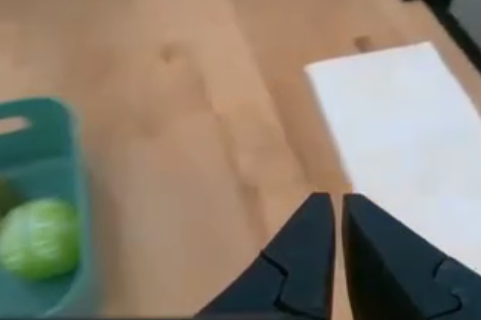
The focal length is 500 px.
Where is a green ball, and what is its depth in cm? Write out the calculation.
Position in the image: (37, 238)
Endpoints: (36, 199), (36, 279)
Size in pixels = 279 − 199 = 80 px
Actual size ≈ 4.7 cm
Depth = focal length × actual size / size in pixels = 500 × 4.7 / 80 = 29.4 cm
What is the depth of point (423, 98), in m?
0.409
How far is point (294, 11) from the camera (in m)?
0.484
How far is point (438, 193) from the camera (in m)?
0.352
